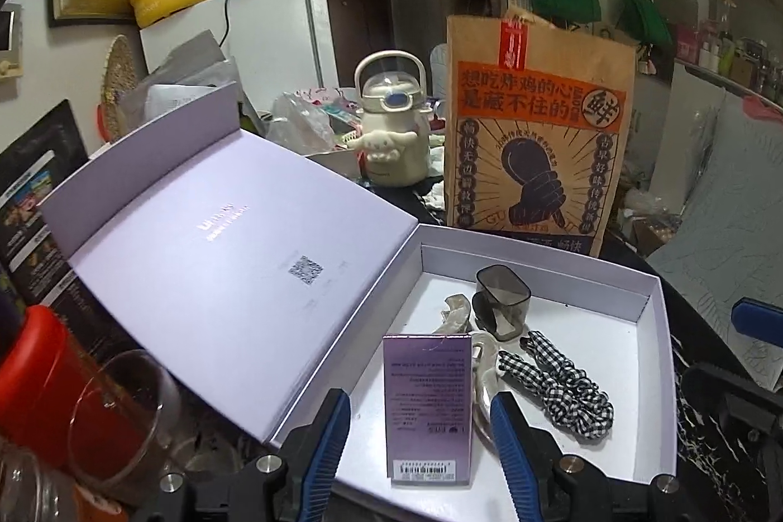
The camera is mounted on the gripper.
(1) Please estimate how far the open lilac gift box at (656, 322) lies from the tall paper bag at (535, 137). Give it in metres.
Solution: 0.175 metres
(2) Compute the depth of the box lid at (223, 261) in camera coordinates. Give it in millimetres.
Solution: 210 millimetres
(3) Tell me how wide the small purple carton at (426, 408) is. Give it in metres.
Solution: 0.050 metres
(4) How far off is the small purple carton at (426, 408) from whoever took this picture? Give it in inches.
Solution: 7.4 inches
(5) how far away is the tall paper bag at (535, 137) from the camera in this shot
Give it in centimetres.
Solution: 23.5 centimetres
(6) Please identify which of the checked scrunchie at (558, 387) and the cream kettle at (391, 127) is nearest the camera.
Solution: the checked scrunchie
